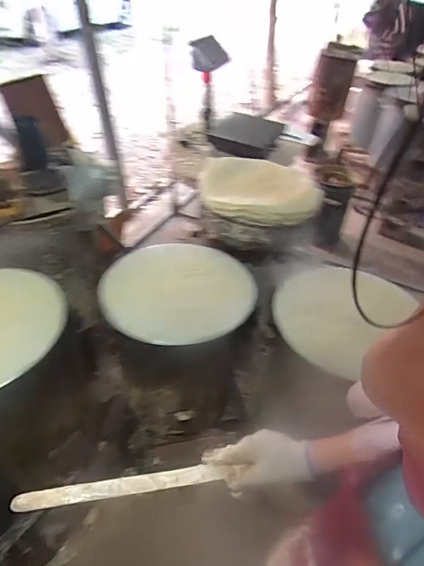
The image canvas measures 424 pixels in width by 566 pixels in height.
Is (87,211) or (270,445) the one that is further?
(87,211)

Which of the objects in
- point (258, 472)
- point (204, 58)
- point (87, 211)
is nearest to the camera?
point (258, 472)

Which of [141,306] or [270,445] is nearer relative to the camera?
[270,445]

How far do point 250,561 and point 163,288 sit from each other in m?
0.980

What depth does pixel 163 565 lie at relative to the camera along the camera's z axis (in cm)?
123.2

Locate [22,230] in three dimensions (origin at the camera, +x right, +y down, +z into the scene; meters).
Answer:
(-0.535, -0.147, 1.070)

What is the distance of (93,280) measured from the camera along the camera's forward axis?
4.189ft

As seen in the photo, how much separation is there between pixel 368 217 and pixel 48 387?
2348 millimetres

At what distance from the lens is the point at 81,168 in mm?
1171

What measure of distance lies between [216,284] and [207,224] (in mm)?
355

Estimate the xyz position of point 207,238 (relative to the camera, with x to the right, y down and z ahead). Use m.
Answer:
(-0.015, -0.152, 1.291)

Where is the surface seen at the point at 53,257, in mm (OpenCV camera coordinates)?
(-489, -78, 1169)

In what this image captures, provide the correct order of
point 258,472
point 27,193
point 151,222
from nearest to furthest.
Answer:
point 258,472, point 27,193, point 151,222

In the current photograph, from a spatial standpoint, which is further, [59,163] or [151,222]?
[151,222]

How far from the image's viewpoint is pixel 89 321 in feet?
4.366

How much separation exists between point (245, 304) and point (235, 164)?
67.4 centimetres

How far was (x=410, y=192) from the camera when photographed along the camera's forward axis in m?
2.599

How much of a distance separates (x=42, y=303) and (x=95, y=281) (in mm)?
356

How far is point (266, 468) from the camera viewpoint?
554mm

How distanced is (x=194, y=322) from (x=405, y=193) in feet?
7.558

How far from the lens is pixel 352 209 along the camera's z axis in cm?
253.9

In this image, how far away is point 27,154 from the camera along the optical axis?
4.130 feet

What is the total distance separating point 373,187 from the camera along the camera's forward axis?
251.6 cm
